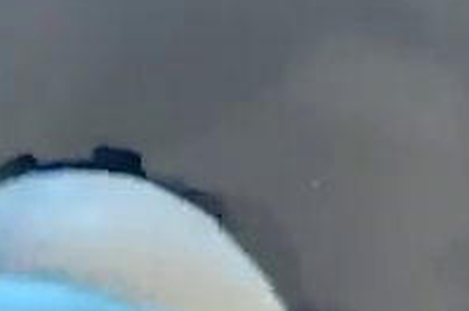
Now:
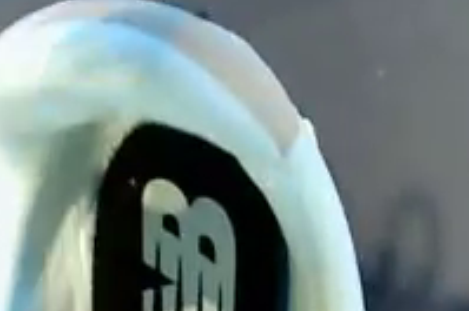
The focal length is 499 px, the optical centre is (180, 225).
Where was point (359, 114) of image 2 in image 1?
[290, 228]
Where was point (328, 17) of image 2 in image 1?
[251, 116]
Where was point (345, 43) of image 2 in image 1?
[271, 146]
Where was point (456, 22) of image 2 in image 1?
[397, 107]
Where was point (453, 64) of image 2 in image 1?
[396, 157]
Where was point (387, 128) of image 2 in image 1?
[323, 241]
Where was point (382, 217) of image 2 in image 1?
out of view
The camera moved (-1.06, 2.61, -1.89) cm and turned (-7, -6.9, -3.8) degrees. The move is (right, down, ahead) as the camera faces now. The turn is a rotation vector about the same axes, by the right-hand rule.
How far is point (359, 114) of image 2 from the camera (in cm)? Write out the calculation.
Match in image 1: (290, 228)
Lens distortion: too large to triangulate
Depth by eye ≈ 17.4 cm
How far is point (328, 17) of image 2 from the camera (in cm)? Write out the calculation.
Match in image 1: (251, 116)
Lens distortion: too large to triangulate
Depth by eye ≈ 17.7 cm
